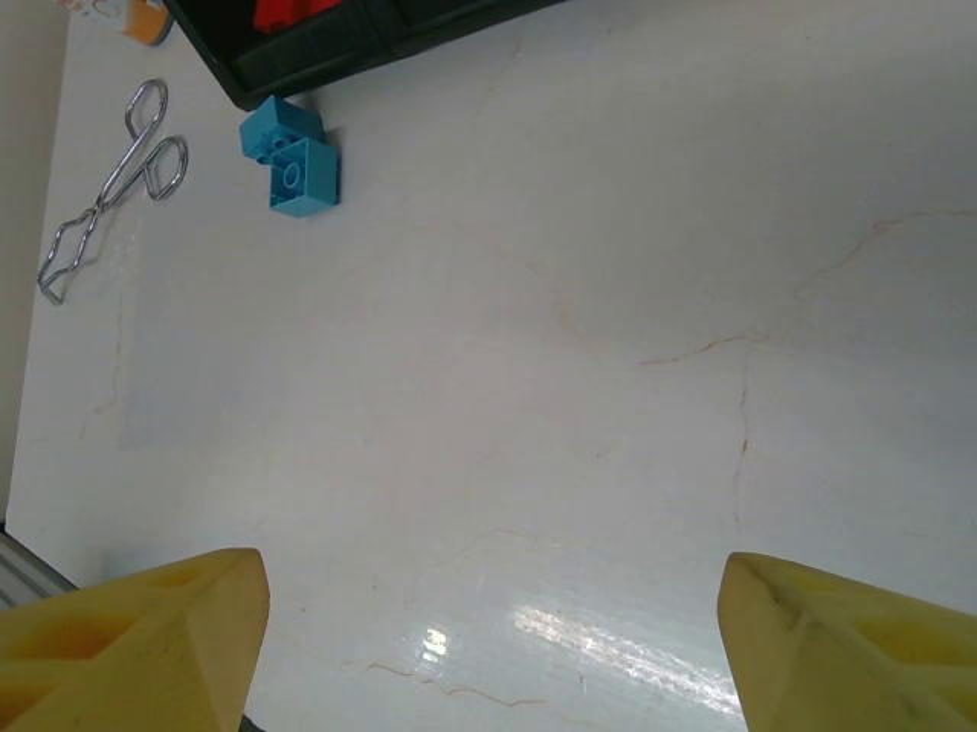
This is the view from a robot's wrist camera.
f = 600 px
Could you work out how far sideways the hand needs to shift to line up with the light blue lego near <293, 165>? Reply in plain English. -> Around 10.4 centimeters left.
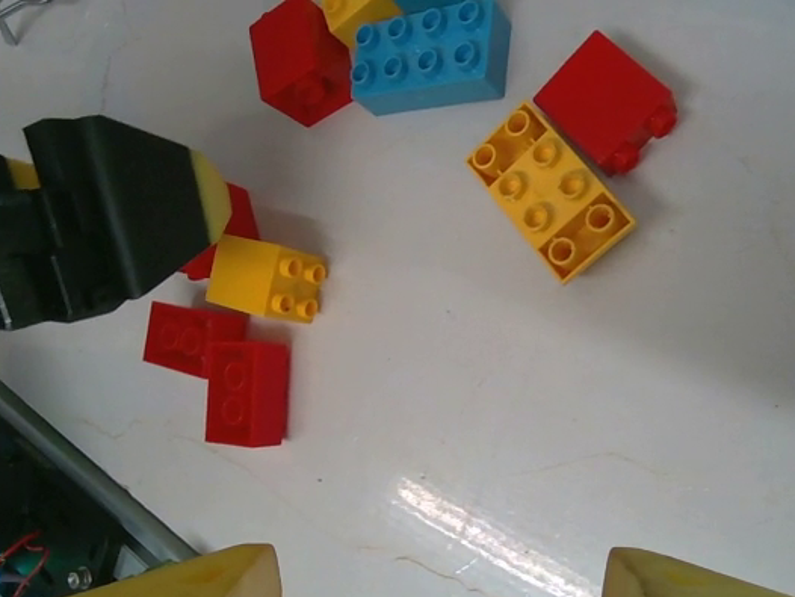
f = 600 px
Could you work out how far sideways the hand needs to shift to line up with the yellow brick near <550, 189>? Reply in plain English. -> Around 3.8 centimeters right.
